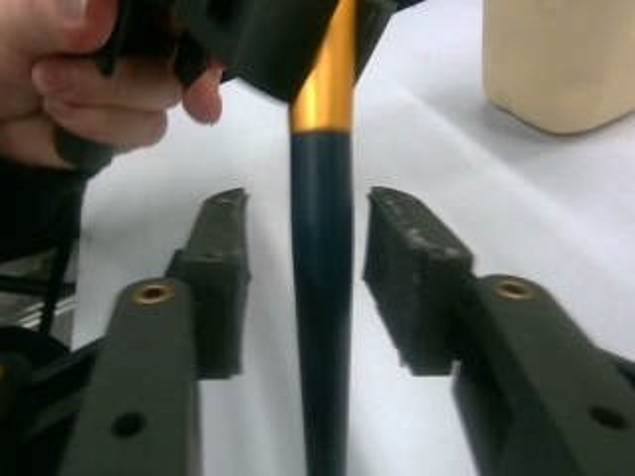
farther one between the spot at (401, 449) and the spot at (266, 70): spot at (401, 449)
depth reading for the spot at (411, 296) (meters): 0.08
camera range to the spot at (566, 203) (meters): 0.23
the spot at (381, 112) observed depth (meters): 0.34
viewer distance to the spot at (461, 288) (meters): 0.08
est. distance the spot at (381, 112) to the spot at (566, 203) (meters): 0.15
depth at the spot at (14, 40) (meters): 0.14
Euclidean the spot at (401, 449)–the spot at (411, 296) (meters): 0.11
